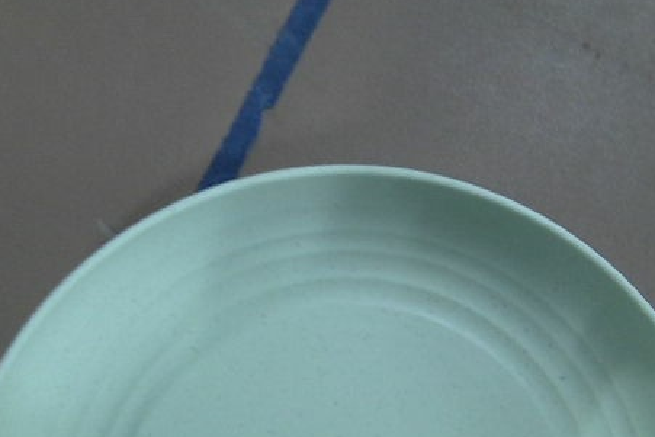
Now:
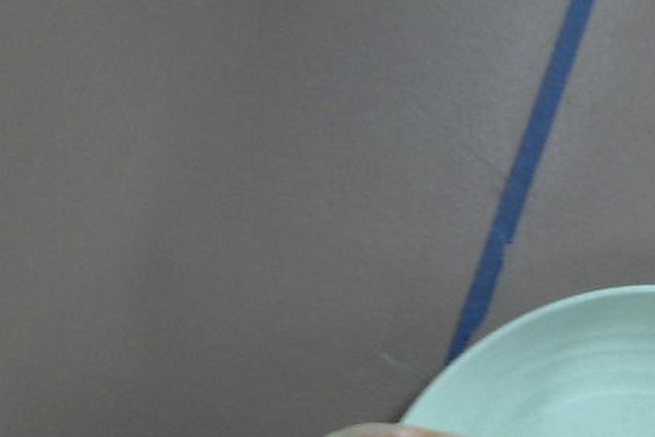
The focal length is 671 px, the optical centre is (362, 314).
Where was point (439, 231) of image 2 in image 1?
[188, 83]
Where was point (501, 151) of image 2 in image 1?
out of view
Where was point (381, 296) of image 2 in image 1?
[106, 153]
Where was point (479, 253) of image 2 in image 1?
[233, 115]
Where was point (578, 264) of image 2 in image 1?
[352, 144]
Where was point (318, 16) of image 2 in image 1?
out of view
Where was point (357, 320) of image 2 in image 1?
[75, 177]
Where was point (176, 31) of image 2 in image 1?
out of view
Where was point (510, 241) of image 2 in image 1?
[273, 106]
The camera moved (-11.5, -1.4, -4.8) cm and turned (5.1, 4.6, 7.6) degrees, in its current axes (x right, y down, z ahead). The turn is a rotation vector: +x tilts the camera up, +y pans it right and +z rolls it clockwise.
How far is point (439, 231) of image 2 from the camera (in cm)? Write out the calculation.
Same point in image 1: (188, 83)
Lens distortion: small
Corrected for the turn = (188, 83) rotated by (-5.1, -4.6, -7.6) degrees = (109, 171)
Shift in x = 109 − 439 = -330 px
Pixels from centre = 109 − 362 = -253 px
Depth = (focal length × move right − pixels from centre × move ahead) ÷ shift = (671 × (-11.5) − (-253) × (-4.8)) ÷ (-330) = (-7716.5 − 1214.4) ÷ (-330) = -8930.9 ÷ (-330) = 27.1 cm
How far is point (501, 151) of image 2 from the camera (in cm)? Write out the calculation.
Same point in image 1: out of view, so can't triangulate
Estimated depth ≈ 27.6 cm
